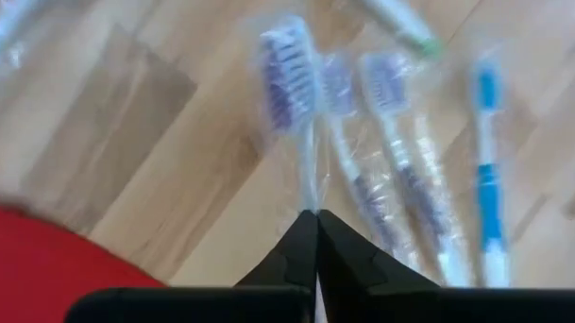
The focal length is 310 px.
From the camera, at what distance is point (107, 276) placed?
5.57 inches

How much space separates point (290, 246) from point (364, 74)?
4.40 inches

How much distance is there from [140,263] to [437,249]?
17.2 centimetres

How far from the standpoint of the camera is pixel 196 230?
0.496ft

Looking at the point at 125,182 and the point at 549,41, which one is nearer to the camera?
the point at 125,182

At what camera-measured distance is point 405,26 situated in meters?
0.157

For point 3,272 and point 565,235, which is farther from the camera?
point 565,235

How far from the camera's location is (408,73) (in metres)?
0.163

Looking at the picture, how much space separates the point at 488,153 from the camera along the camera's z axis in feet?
0.622

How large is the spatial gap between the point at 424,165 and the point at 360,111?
54 mm

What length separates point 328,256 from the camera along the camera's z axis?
0.270 feet

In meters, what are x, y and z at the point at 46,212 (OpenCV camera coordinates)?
(-0.104, 0.022, 0.132)

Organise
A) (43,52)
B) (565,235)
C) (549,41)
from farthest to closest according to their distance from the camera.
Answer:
(565,235), (549,41), (43,52)

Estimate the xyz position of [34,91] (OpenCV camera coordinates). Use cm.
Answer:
(-10.1, -2.8, 12.2)

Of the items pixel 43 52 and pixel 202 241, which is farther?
pixel 202 241

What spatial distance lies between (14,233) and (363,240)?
0.142 metres

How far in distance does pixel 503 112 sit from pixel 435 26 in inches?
2.86

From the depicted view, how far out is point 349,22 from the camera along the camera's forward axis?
0.149 m

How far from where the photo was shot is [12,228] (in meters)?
0.127

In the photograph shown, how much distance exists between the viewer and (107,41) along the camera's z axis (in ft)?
0.410

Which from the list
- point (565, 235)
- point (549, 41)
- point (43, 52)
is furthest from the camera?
point (565, 235)

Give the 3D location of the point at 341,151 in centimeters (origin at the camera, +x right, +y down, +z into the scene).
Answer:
(2.9, -0.5, 16.2)

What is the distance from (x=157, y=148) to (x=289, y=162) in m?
0.063
